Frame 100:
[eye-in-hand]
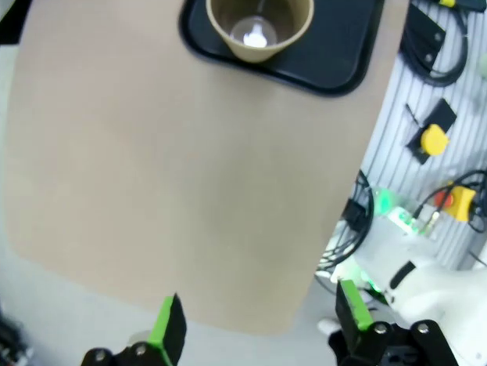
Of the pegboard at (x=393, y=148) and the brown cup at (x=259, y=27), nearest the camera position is the brown cup.
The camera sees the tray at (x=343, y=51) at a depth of 35.0 centimeters.
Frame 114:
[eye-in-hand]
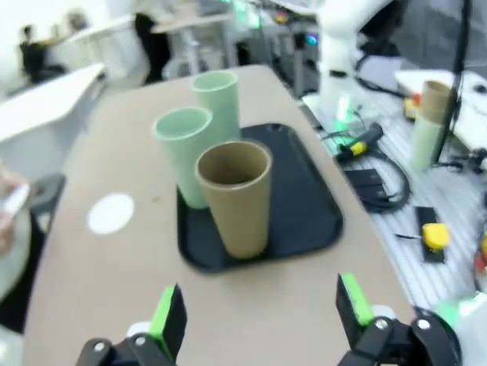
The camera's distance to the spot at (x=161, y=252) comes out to 43.4 centimeters.
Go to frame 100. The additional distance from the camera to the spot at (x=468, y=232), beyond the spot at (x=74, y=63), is 23.3 centimeters.
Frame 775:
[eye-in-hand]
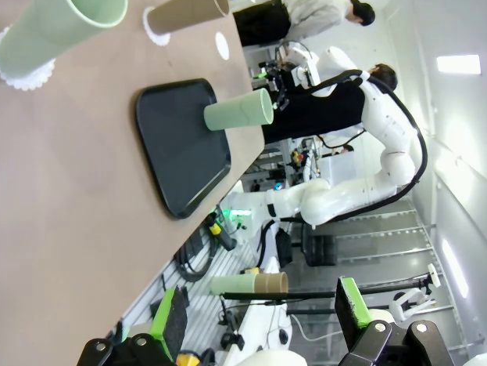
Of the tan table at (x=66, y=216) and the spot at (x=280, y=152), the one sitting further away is the spot at (x=280, y=152).
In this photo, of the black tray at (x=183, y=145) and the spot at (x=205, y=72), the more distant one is the spot at (x=205, y=72).
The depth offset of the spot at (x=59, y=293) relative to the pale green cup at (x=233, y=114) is -38.6 centimeters.
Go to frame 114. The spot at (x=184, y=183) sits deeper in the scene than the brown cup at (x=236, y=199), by 13.6 centimeters.
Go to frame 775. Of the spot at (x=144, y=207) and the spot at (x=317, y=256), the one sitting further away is the spot at (x=317, y=256).
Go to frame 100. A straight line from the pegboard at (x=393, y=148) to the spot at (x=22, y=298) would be 159.1 centimeters long.
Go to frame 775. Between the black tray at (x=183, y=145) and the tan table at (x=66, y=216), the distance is 32.7 centimeters.
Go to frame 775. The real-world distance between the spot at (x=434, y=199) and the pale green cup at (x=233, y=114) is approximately 409.7 centimeters.
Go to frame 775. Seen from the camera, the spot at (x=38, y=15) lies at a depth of 17.3 centimeters.
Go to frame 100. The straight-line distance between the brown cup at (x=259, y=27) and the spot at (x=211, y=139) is 16.9 centimeters.
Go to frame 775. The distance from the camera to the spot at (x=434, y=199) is 357.2 centimeters.
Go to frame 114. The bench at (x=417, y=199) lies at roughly 63.2 centimeters from the camera.
